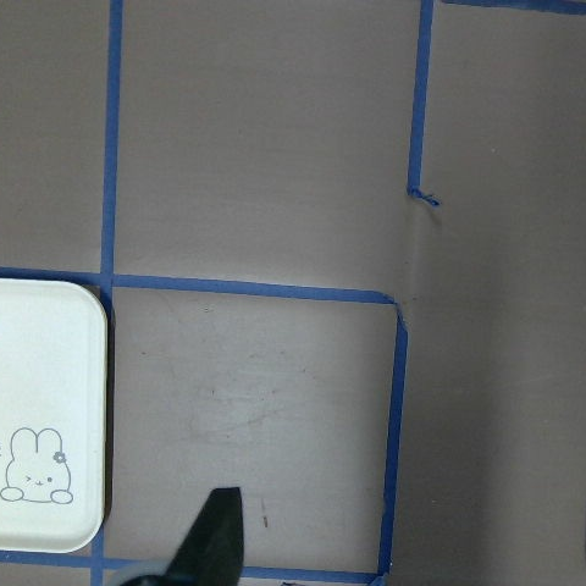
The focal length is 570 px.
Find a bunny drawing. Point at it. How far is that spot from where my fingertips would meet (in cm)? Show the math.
Where the fingertips would meet: pixel (420, 498), depth: about 16.0 cm
Bunny drawing: pixel (38, 473), depth: about 46.7 cm
Forward = object depth - fingertip depth = 46.7 - 16.0 = 30.7 cm
Right of the fingertips: about -29.2 cm
Down from the fingertips: about 9.0 cm
Total distance = sqrt(forward^2 + right^2 + down^2) = sqrt(30.7^2 + (-29.2)^2 + 9.0^2) = 43.3 cm
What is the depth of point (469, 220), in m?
0.459
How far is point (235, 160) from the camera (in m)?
0.451
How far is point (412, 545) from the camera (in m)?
0.481
